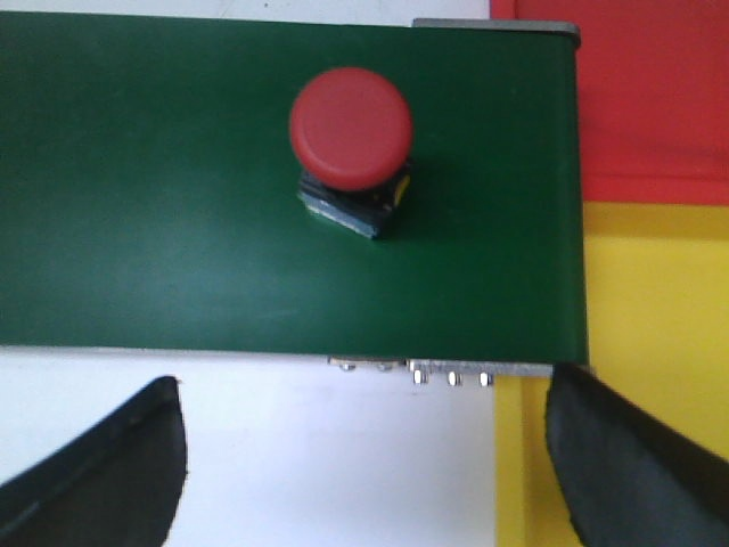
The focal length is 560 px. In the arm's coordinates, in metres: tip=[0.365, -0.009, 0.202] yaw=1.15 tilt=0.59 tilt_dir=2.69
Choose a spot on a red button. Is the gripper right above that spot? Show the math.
Red button: pixel (350, 128)
Spot straight below the gripper: (368, 401)
Offset right in the image ≈ -0.004 m
Offset up in the image ≈ 0.086 m
Image right, in the arm's axes = (cos(yaw), sin(yaw)) = (cos(1.15), sin(1.15)) = (0.408, 0.913)
Image up, in the arm's axes = (-sin(yaw), cos(yaw)) = (-0.913, 0.408)
Move = offset right × image right + offset up × image up = -0.004 × (0.408, 0.913) + 0.086 × (-0.913, 0.408) = (-0.080, 0.031) m
Target = tip + move = (0.365, -0.009) + (-0.080, 0.031) = (0.285, 0.022) m
Length of the move = √((-0.080)² + 0.031²) = 0.086 m
Lined up (within 0.02 m)? 0.086 ≥ 0.02, so no
